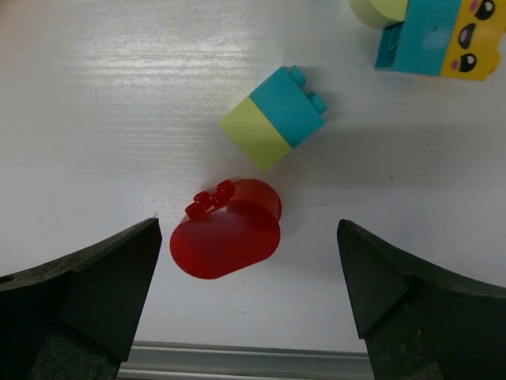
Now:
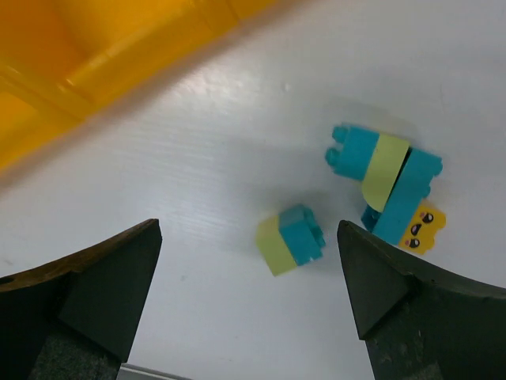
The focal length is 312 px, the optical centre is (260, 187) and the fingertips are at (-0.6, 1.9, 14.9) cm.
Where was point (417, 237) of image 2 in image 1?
[471, 50]
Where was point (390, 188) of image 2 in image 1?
out of view
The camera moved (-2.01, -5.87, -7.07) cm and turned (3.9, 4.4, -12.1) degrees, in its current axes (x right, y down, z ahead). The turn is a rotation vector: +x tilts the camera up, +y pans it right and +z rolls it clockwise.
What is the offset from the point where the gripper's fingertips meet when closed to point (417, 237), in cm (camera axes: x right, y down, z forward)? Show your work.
In image 1: (471, 50)
Lens distortion: small
Corrected for the turn = (471, 50) rotated by (-3.9, -4.4, 12.1) degrees = (454, 121)
Shift in y = 121 - 237 = -116 px
Pixels from centre = 121 - 187 = -66 px
Depth = (focal length * move down - pixels from centre * move ahead) / shift = (312 * (-5.87) - (-66) * (-7.07)) / (-116) = (-1831.44 - 466.62) / (-116) = -2298.06 / (-116) = 19.8 cm
Right of the camera = (x - centre x) * depth / focal length = (417 - 260) * 19.8 / 312 = 10.0 cm
Down from the camera = (y - centre y) * depth / focal length = (237 - 187) * 19.8 / 312 = 3.2 cm
From the fingertips = (right, down, depth) - fingertips = (10.0, 3.2, 19.8) - (-0.6, 1.9, 14.9) = (10.6, 1.3, 4.9) cm
Between the fingers? no
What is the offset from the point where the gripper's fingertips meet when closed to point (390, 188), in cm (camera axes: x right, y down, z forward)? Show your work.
In image 1: out of view, so can't triangulate
Depth ~ 19.6 cm
Right of the camera = (x - centre x) * depth / focal length = (390 - 260) * 19.6 / 312 = 8.2 cm
Down from the camera = (y - centre y) * depth / focal length = (188 - 187) * 19.6 / 312 = 0.1 cm
From the fingertips = (right, down, depth) - fingertips = (8.2, 0.1, 19.6) - (-0.6, 1.9, 14.9) = (8.8, -1.8, 4.7) cm
Between the fingers? no
